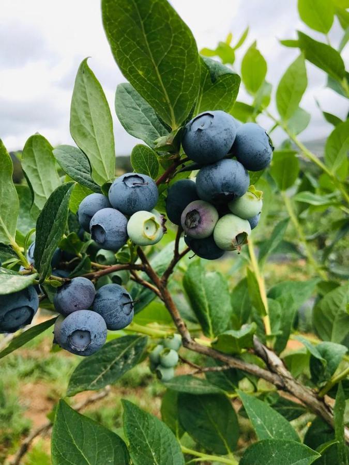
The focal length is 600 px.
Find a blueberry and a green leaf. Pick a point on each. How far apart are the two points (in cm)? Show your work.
Blueberry: pixel (209, 136), depth ≈ 16.4 cm
Green leaf: pixel (93, 124), depth ≈ 18.9 cm
Gap in the image plane ≈ 3.6 cm
Depth gap = 18.9 − 16.4 = 2.5 cm
Total distance = √(gap in the image plane² + depth gap²) = √(3.6² + 2.5²) = 4.4 cm
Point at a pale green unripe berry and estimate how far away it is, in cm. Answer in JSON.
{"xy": [146, 228], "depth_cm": 17.7}
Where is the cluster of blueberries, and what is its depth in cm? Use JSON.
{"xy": [219, 184], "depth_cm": 16.8}
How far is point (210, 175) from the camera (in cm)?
16.9
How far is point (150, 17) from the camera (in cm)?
15.6
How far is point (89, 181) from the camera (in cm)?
19.7
